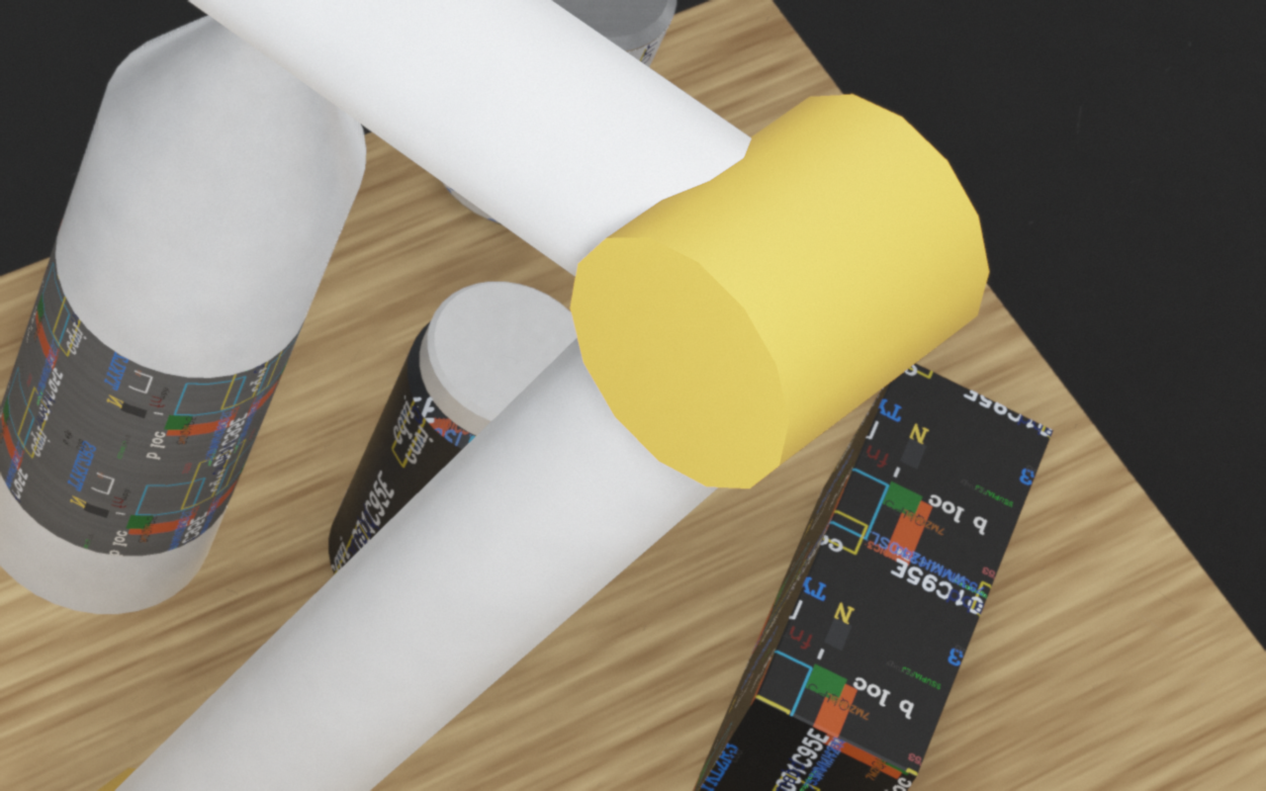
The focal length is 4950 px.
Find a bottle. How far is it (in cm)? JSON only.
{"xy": [167, 316], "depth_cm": 162.2}
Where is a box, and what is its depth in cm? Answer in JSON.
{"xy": [880, 595], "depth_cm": 175.6}
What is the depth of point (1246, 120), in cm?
332.7
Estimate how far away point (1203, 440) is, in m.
3.163
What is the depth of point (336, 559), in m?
1.798
